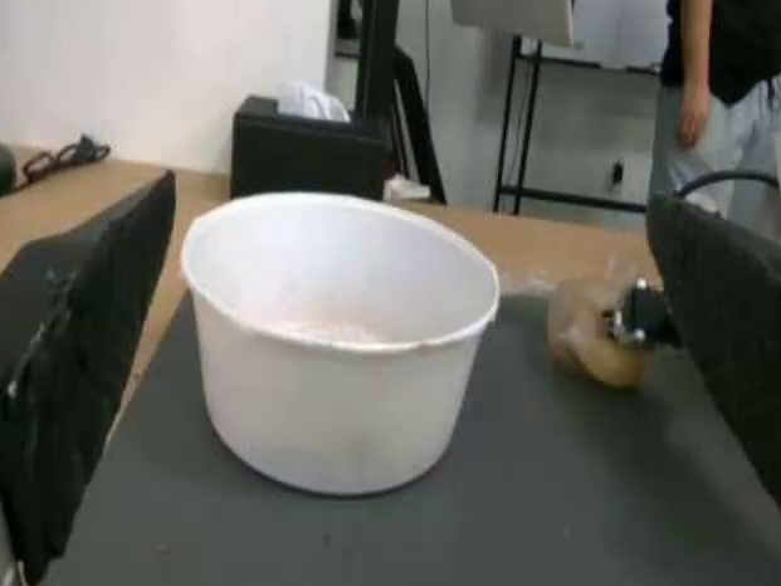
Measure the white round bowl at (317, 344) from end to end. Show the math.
Real span ≈ 21.6 cm
Endpoints: (273, 478), (365, 201)
Span in the image = sqrt((365 - 273)^2 + (478 - 201)^2) = 292 px
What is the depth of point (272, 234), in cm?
52.6
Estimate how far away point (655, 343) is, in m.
0.512
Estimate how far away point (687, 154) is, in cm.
186.6
